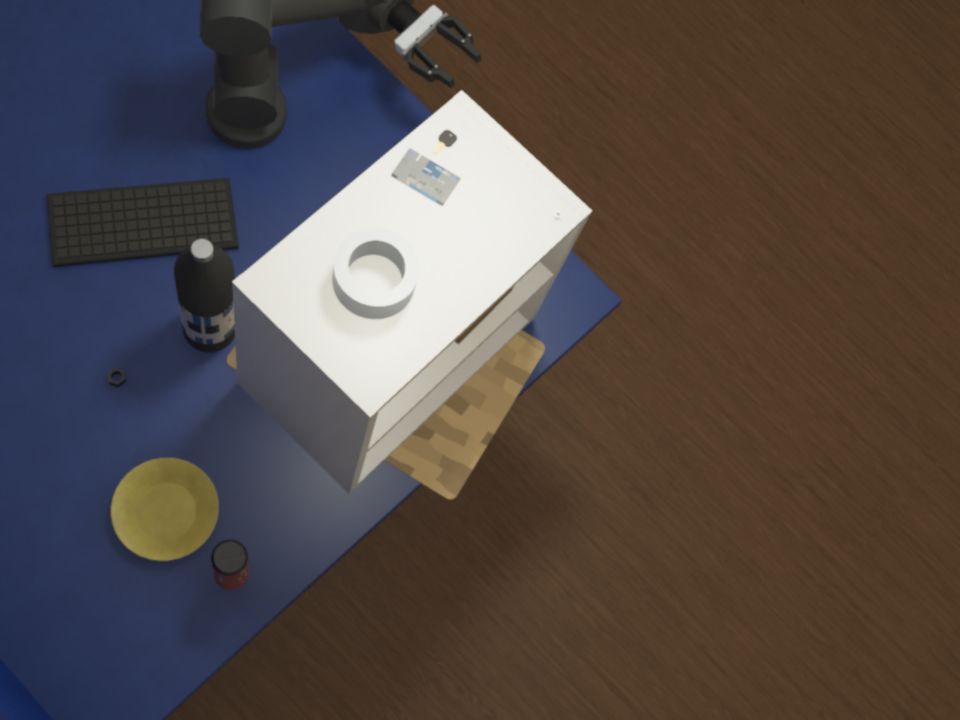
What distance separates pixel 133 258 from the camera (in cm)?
213.0

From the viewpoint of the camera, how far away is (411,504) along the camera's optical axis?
112.85 inches

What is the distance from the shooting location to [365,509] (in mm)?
2056

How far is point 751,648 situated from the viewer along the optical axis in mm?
2879

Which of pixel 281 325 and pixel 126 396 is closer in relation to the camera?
pixel 281 325

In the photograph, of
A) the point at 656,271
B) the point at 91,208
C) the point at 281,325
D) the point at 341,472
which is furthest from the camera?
the point at 656,271

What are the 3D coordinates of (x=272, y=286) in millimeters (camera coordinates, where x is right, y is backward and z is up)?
(-276, -1711, 98)

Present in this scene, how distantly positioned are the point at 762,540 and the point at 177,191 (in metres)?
1.576

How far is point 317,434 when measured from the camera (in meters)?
1.940

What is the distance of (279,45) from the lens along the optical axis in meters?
2.319

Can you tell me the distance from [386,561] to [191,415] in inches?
34.23

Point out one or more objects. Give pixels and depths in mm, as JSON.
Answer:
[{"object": "card", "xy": [425, 177], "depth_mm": 1802}, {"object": "key", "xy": [445, 140], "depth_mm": 1825}]

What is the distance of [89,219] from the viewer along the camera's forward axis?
213.3cm

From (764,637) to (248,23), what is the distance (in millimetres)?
1790

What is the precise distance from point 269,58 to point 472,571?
123.7 centimetres

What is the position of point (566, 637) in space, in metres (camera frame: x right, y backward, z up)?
(0.190, -2.821, -0.609)

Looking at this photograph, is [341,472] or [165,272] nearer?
[341,472]

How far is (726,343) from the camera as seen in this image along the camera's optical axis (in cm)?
312.8
